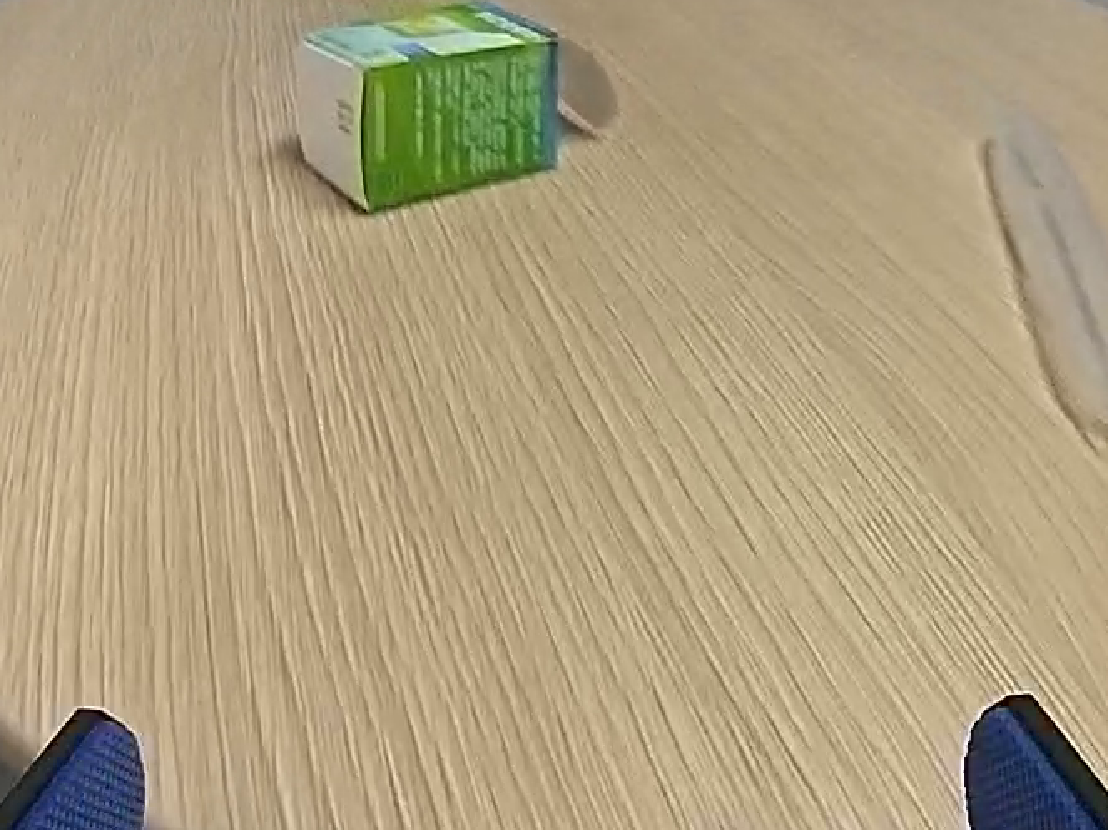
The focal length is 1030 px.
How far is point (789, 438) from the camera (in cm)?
24.1
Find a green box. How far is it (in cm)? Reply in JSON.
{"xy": [433, 101], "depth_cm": 29.8}
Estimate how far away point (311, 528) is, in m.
0.209
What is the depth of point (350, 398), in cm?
24.1
